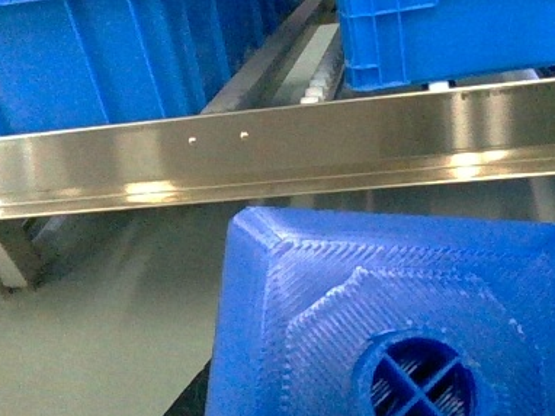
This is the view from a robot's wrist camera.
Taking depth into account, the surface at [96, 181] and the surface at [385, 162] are 13.2 in apart.
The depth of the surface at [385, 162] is 24.2 in.
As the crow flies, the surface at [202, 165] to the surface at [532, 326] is 24.3 in.
